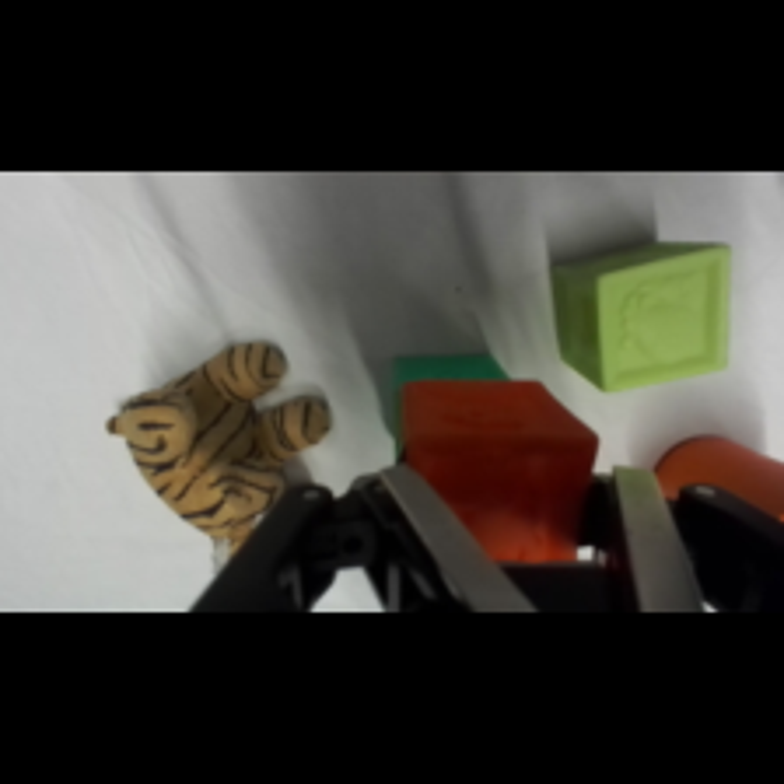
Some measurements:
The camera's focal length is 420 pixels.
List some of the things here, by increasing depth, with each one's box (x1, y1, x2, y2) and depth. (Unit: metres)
orange object: [402, 382, 598, 564], 0.119 m
teal green block: [553, 245, 732, 392], 0.182 m
tiger plush toy: [108, 343, 329, 556], 0.202 m
orange object: [658, 438, 784, 522], 0.214 m
teal green block: [388, 354, 508, 452], 0.220 m

